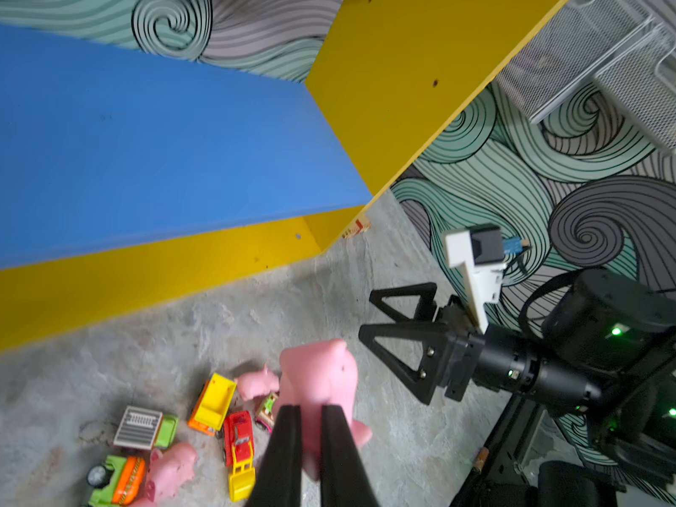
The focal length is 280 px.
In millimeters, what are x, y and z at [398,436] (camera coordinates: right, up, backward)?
(81, -238, -400)

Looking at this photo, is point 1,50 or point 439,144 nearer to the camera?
point 1,50

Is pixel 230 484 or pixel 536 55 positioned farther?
pixel 536 55

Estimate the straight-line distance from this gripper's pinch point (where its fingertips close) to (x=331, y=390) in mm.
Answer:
11

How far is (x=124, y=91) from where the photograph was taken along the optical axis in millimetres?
237

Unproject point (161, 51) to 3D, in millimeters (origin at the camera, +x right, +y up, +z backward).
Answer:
(-284, 303, -434)

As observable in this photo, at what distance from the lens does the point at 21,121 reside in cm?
17.7

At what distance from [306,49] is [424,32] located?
1.235 feet

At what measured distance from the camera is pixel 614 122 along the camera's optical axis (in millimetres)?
501

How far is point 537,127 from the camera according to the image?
561mm

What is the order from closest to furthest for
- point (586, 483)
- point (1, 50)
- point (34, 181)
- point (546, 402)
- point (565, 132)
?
point (34, 181) → point (1, 50) → point (546, 402) → point (586, 483) → point (565, 132)

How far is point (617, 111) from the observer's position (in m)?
0.497

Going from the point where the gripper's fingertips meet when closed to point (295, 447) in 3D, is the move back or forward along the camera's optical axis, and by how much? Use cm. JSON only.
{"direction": "back", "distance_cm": 2.2}

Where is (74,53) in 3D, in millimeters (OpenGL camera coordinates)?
(-228, 162, -226)

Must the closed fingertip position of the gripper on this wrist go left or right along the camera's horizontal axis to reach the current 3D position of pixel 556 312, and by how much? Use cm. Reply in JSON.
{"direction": "right", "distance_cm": 19.6}

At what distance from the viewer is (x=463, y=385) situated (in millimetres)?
264

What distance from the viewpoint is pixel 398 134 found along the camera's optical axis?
1.114ft

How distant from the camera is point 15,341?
8.69 inches

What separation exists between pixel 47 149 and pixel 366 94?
316mm

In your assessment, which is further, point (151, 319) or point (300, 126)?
point (300, 126)

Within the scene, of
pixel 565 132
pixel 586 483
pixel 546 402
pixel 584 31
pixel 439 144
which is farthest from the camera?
pixel 439 144

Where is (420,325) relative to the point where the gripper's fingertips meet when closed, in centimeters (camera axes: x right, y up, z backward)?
(8.3, -1.0, -17.3)

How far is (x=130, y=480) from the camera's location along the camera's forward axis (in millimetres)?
209

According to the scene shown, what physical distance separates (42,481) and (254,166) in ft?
0.994

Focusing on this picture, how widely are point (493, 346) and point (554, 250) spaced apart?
1.363 feet

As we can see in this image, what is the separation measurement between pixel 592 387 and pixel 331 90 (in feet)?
1.341

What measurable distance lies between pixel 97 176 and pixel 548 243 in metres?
0.699
